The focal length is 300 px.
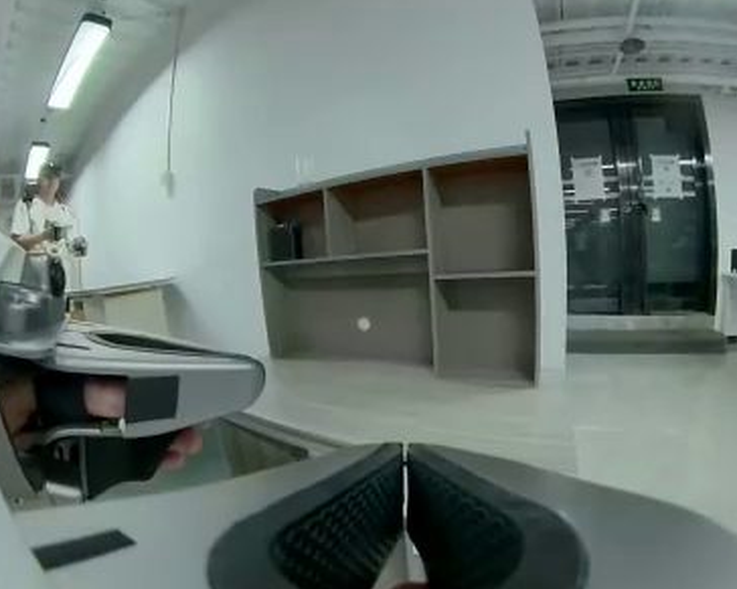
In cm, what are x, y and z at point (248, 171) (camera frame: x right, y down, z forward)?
(-50.7, -51.0, 120.0)

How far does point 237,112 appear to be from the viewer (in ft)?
3.959

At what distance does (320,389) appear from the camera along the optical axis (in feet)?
2.495

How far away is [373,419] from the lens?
1.940 feet

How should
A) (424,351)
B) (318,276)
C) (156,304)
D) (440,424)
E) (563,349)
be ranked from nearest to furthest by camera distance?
1. (440,424)
2. (563,349)
3. (424,351)
4. (318,276)
5. (156,304)

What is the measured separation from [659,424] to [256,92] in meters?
2.670

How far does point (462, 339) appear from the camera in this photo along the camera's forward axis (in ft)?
2.727

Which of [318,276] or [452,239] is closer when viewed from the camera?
[452,239]

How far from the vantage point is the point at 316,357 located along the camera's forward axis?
103.4 centimetres

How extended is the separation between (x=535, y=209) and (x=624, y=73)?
2.941 meters

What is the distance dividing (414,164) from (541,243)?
1.246 ft

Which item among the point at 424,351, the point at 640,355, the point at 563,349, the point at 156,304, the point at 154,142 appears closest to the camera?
the point at 563,349

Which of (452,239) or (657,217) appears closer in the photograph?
(452,239)

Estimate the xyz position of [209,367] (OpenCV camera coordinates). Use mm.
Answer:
(-72, 33, 131)

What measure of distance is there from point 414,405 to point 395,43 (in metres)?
1.058

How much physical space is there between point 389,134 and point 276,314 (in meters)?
0.705

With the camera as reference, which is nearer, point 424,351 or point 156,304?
point 424,351

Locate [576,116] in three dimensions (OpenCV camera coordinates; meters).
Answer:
(2.187, -1.947, 2.578)

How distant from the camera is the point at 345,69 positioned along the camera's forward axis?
915 mm

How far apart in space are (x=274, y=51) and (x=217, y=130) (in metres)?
0.450

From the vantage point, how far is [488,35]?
67.7cm

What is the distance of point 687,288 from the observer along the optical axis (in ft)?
7.180

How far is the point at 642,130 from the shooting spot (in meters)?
2.220
